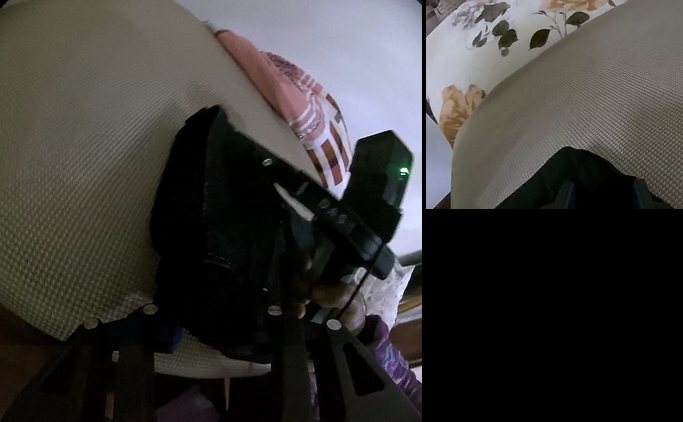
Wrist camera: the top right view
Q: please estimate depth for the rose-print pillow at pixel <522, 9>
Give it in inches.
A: 20.2 in.
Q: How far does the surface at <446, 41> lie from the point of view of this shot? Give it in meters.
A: 0.544 m.
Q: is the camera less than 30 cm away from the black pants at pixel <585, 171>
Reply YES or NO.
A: YES.
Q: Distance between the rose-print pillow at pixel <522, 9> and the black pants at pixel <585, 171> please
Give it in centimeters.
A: 49.0 cm.
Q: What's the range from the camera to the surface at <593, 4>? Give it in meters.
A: 0.480 m.
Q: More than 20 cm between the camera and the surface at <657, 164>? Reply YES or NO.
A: NO.
